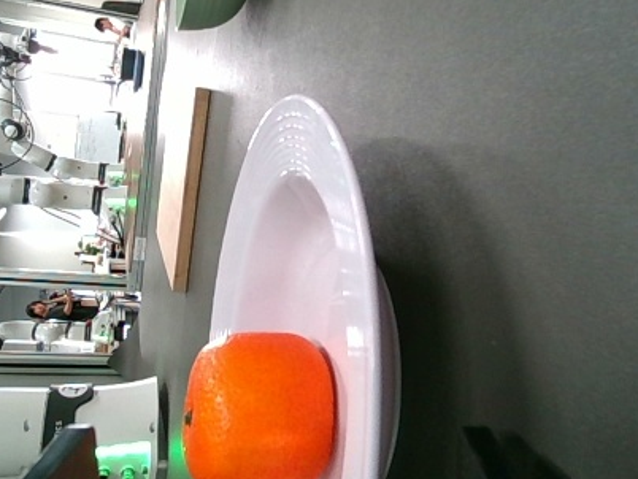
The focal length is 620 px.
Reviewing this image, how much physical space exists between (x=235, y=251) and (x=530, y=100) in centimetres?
19.6

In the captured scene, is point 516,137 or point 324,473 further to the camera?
point 324,473

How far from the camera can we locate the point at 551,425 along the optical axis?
0.14m

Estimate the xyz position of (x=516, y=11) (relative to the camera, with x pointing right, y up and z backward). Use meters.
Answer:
(0.054, 0.062, -0.166)

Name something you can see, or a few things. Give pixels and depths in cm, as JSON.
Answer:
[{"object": "orange", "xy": [257, 416], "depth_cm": 23.2}, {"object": "plate", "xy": [303, 211], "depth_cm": 27.0}]

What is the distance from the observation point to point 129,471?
2.534ft

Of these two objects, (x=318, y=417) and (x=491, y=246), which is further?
(x=318, y=417)

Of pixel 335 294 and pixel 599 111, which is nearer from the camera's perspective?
pixel 599 111

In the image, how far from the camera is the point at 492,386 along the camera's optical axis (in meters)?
0.16

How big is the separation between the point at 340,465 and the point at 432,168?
11.6 centimetres

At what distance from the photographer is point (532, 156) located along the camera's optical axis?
15.6 cm

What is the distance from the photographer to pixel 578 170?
140 mm

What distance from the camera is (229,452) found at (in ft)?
0.76

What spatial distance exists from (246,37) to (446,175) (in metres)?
0.36

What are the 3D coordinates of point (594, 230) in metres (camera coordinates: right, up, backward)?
(0.060, 0.002, -0.135)

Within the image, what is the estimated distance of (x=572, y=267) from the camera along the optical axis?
0.14 metres

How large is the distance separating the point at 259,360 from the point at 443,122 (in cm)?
11.8

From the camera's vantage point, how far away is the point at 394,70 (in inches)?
9.33
